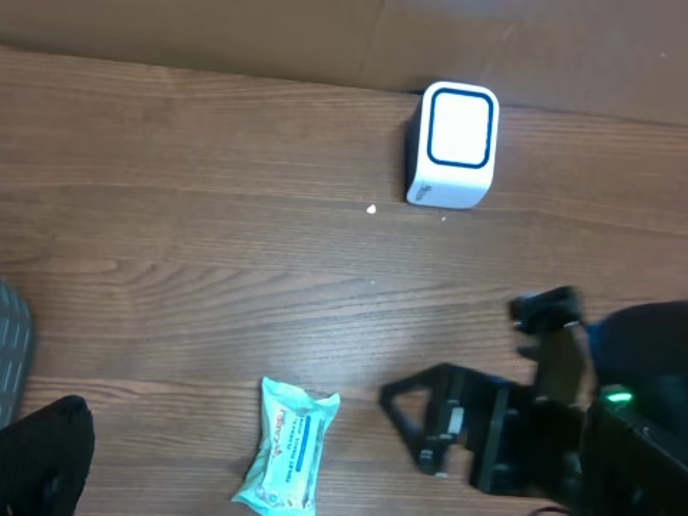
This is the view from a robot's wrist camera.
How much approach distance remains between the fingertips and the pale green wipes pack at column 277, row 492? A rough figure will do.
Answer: 21cm
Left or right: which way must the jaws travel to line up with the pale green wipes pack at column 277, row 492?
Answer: left
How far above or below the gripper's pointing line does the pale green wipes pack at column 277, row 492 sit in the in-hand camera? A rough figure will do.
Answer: down: 30cm
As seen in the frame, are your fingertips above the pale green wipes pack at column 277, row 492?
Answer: yes
